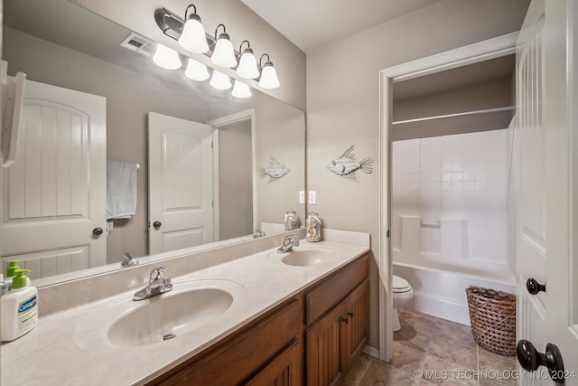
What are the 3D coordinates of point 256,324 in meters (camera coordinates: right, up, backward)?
(-0.11, -0.45, -0.78)

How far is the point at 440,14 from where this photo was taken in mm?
1431

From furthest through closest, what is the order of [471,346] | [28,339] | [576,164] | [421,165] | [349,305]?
1. [421,165]
2. [471,346]
3. [349,305]
4. [28,339]
5. [576,164]

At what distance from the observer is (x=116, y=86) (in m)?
0.96

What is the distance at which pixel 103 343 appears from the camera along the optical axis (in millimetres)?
618

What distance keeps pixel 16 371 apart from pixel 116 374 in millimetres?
222

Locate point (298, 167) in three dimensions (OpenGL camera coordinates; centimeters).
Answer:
(8, 21, -196)

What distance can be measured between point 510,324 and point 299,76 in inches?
97.0

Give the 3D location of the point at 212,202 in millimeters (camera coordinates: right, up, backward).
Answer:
(-441, -52, -1336)

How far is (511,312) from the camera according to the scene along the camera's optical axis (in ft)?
5.47

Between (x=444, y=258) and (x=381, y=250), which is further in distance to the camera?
(x=444, y=258)

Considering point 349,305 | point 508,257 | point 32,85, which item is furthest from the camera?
point 508,257

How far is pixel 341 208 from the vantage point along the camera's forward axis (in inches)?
71.4

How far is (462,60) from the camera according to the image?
137 cm

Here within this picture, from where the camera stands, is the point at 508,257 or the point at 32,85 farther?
the point at 508,257

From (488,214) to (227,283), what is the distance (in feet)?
9.46

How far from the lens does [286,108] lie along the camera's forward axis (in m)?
1.83

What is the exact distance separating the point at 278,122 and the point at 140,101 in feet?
3.16

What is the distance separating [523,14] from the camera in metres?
1.22

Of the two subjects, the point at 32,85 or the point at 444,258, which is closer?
the point at 32,85

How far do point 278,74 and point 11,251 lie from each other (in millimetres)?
1673

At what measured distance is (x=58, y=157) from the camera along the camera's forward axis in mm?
816

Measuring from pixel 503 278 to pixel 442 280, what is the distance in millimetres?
540
